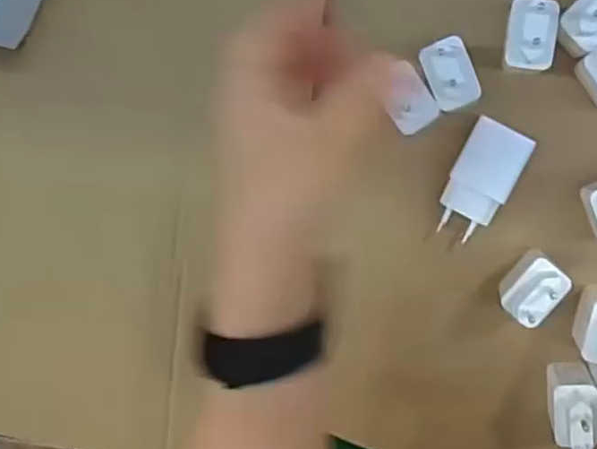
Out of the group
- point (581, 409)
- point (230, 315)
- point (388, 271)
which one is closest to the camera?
point (230, 315)

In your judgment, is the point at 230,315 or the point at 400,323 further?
the point at 400,323

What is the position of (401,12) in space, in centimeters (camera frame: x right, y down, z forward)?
(7.8, -15.2, 45.3)

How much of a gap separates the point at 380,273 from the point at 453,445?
13.2 centimetres

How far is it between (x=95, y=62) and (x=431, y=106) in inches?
10.44

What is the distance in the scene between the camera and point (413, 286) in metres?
0.438

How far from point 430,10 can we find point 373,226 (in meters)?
0.165

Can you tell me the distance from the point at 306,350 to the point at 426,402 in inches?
6.89

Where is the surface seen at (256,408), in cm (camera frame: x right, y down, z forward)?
(-1.6, 9.0, 32.2)

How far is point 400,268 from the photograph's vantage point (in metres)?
0.436

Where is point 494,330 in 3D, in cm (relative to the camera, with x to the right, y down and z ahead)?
(14.0, 7.5, 43.2)

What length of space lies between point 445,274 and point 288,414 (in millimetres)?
163

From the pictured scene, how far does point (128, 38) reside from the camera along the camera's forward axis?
19.49 inches

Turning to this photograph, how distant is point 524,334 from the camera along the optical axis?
0.425 m

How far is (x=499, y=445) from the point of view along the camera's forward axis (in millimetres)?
431

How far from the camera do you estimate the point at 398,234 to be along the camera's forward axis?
43.4cm

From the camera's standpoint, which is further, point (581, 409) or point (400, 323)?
point (400, 323)

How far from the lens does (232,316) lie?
290 millimetres

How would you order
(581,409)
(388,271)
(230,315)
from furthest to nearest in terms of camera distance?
1. (388,271)
2. (581,409)
3. (230,315)

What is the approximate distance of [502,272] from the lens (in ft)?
1.397

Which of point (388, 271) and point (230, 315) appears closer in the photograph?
point (230, 315)

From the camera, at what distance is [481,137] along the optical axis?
0.382 meters
